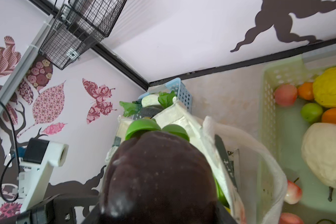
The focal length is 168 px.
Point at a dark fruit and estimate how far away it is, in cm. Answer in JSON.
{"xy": [158, 189], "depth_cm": 7.4}
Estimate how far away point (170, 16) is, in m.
0.487
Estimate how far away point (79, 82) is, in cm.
68.0
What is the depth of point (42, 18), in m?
0.595
